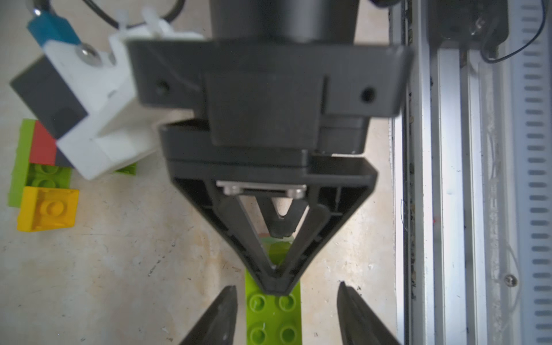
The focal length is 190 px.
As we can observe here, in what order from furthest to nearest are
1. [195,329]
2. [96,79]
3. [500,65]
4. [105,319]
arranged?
[500,65] > [105,319] > [96,79] > [195,329]

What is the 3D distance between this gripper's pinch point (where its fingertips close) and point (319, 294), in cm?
9.3

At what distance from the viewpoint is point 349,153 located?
2.47 inches

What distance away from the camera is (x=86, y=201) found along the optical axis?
0.170m

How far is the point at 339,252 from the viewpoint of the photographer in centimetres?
17.5

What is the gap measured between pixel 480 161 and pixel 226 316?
0.244 metres

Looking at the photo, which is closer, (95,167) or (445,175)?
(95,167)

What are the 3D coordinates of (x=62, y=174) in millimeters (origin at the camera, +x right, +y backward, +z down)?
(-190, -166, -7)

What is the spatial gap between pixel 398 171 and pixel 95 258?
283 mm

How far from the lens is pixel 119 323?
16.5 cm

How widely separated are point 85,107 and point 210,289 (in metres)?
0.148

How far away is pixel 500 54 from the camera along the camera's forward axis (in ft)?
0.614

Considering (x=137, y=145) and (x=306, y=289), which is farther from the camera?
(x=306, y=289)

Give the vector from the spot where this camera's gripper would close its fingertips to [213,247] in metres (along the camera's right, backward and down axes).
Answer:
(-0.062, -0.075, 0.003)

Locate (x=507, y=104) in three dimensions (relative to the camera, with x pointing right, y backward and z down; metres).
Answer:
(0.210, -0.181, -0.069)

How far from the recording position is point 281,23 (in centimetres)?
5.3

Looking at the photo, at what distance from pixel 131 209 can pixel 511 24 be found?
0.391 meters

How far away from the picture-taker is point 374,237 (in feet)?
0.585

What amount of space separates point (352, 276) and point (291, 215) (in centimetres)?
8.8

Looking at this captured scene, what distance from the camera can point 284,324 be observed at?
0.364ft

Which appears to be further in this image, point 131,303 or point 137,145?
point 131,303

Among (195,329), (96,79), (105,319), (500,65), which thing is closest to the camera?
(195,329)

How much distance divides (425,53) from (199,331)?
0.878 ft

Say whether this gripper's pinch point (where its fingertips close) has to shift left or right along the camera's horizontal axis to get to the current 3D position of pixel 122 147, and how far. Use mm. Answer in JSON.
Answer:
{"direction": "left", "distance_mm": 77}

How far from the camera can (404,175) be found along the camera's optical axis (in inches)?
7.28

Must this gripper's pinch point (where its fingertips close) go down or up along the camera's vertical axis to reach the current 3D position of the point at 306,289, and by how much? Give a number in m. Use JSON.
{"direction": "down", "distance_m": 0.038}

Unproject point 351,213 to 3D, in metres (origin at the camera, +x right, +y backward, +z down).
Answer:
(0.024, -0.067, 0.010)
